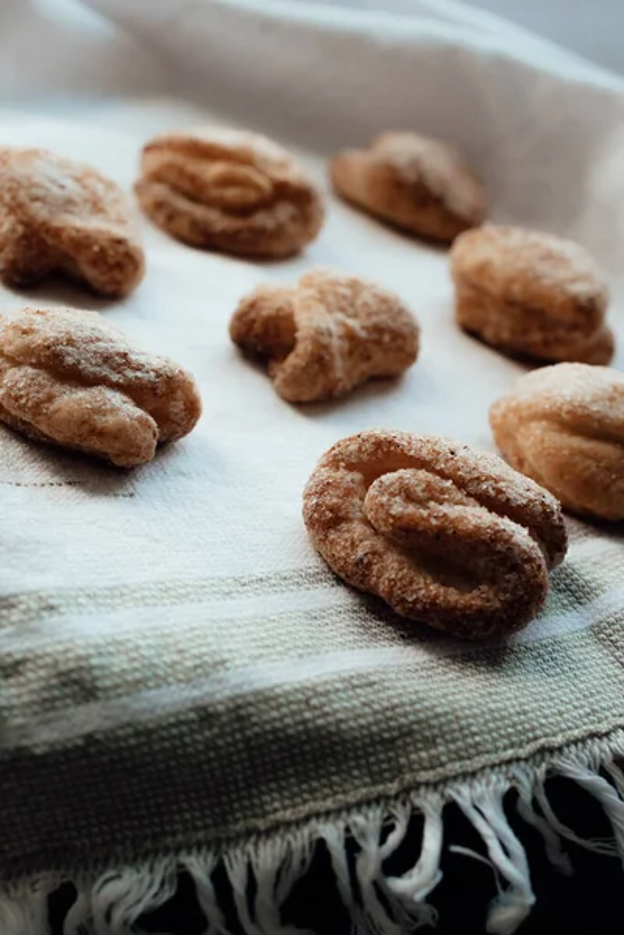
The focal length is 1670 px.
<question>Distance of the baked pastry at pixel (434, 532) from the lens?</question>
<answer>38.7 cm</answer>
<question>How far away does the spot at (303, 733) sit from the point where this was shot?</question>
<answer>35.3 cm</answer>
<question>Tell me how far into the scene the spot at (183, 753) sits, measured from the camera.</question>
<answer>34.5 cm</answer>
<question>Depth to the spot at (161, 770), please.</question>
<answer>34.3 cm</answer>
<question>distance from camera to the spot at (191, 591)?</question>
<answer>37.4 cm</answer>
